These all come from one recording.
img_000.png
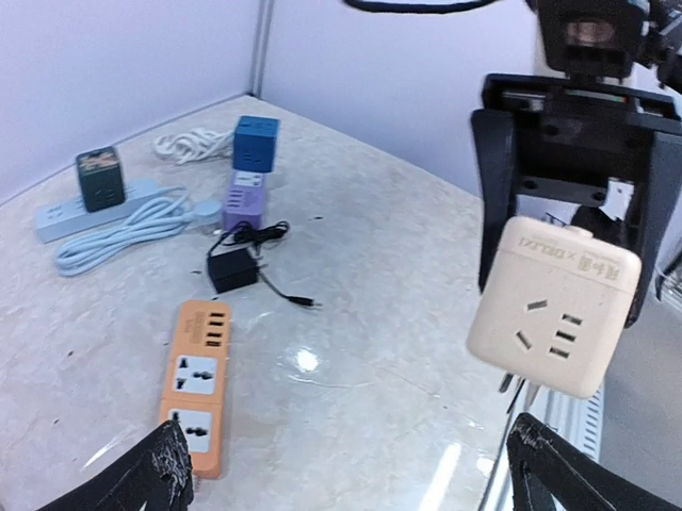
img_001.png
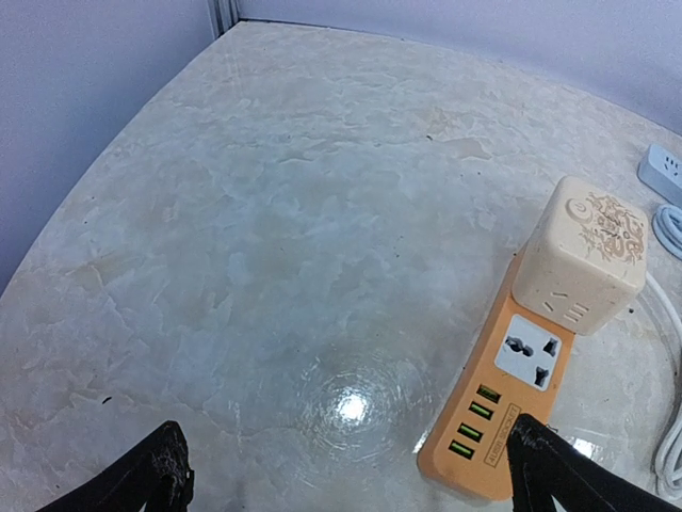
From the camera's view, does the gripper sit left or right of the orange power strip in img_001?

left

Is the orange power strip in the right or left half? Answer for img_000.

left

